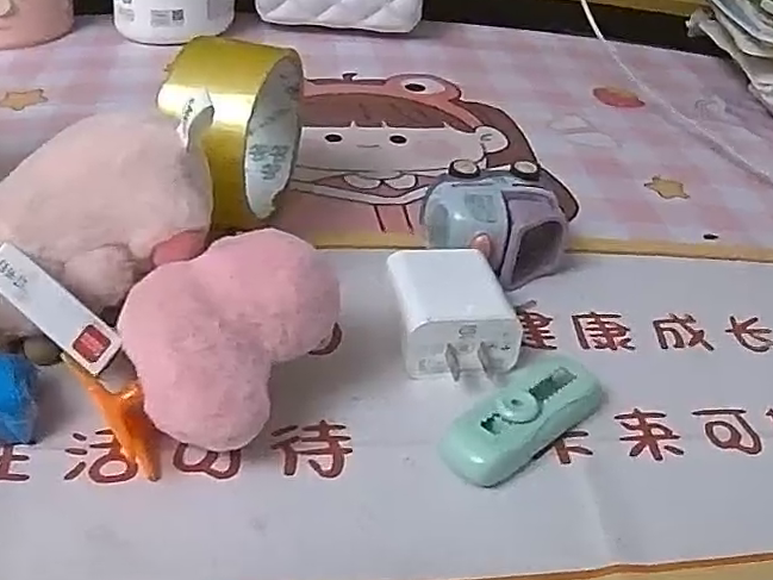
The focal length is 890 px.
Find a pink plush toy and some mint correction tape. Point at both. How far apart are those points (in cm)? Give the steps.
Pink plush toy: pixel (104, 209), depth: about 28.7 cm
Mint correction tape: pixel (521, 423), depth: about 30.0 cm
Difference in the image plane: about 16.0 cm
Depth difference = 30.0 - 28.7 = 1.3 cm
Distance = sqrt(difference in the image plane^2 + depth difference^2) = sqrt(16.0^2 + 1.3^2) = 16.1 cm
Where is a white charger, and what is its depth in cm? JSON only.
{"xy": [449, 316], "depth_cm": 32.2}
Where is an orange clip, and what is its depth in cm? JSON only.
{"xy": [128, 417], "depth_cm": 27.3}
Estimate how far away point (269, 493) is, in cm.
28.5
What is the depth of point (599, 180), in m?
0.48
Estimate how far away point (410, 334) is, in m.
0.32
